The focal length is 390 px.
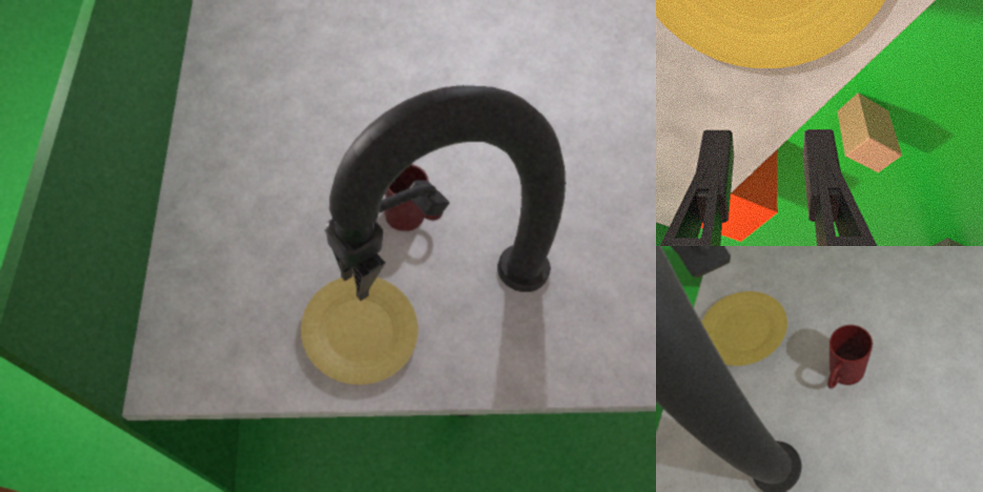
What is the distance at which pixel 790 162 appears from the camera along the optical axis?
1.862 m

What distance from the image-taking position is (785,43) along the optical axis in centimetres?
33.6

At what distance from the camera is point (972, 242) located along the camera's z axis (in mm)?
2506

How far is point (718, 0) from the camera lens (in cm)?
30.9

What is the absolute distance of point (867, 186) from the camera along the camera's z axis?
2.040 m

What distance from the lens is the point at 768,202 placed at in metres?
1.442

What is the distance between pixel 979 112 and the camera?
1731 mm
